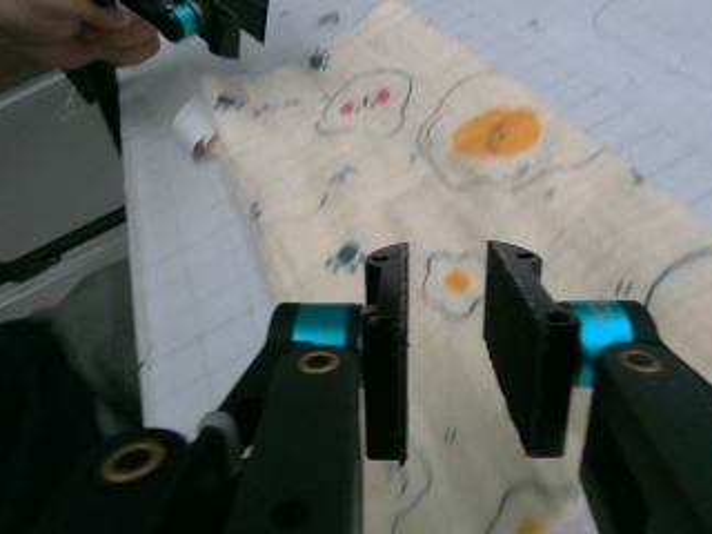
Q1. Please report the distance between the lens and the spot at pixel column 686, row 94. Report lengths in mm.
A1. approx. 202 mm

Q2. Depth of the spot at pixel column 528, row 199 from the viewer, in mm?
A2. approx. 194 mm

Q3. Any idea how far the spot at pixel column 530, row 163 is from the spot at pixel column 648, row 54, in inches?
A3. approx. 3.7 in

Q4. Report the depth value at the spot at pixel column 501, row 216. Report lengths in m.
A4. approx. 0.193 m

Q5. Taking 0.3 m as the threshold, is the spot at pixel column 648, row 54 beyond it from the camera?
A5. nope

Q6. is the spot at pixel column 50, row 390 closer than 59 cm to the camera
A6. yep

